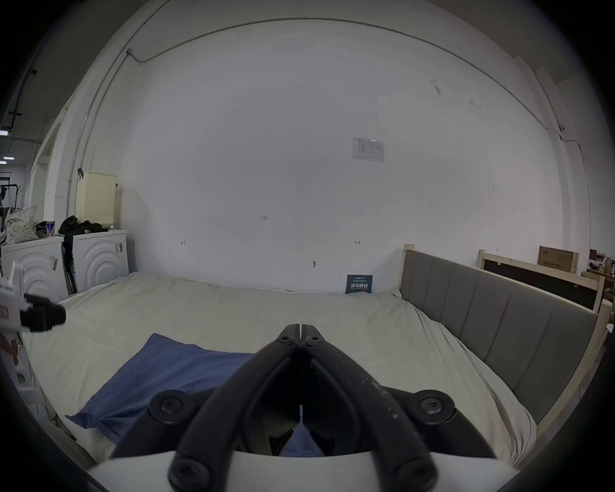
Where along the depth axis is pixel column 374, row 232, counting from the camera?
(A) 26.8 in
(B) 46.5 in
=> (B) 46.5 in
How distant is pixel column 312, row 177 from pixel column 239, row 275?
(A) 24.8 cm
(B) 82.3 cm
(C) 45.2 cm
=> (B) 82.3 cm
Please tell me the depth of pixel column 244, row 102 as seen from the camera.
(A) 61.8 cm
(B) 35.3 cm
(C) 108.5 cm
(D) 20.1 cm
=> (C) 108.5 cm
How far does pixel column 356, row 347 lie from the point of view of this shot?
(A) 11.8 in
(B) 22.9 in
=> (B) 22.9 in
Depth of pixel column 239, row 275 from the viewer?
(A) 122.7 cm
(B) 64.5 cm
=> (A) 122.7 cm
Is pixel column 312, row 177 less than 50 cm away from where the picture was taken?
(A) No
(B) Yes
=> (A) No
